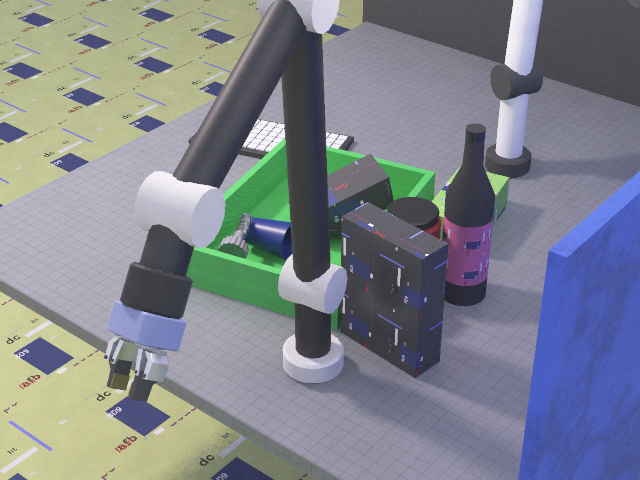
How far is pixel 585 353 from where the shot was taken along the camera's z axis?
1.241 metres

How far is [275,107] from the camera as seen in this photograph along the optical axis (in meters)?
2.407

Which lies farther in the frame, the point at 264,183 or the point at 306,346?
the point at 264,183

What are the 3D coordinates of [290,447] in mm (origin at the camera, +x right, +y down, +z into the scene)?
(-40, 284, 1563)

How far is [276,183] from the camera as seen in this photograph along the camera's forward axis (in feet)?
6.975

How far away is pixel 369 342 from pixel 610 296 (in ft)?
1.815

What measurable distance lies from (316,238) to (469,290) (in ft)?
1.213

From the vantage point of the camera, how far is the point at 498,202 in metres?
2.015

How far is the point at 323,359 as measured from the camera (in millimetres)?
1664

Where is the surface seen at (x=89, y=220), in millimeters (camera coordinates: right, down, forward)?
(-412, -35, 2041)

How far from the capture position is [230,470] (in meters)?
2.561

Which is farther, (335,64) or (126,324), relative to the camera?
(335,64)

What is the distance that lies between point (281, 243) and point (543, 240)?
0.462 metres

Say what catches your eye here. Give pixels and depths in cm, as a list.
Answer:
- cup (270,236): 190.2 cm

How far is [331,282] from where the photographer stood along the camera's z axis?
1.587 m

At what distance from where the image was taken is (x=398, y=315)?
1650 mm

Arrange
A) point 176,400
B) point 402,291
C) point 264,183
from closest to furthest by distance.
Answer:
point 402,291 < point 264,183 < point 176,400

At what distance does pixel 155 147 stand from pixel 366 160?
0.512 metres
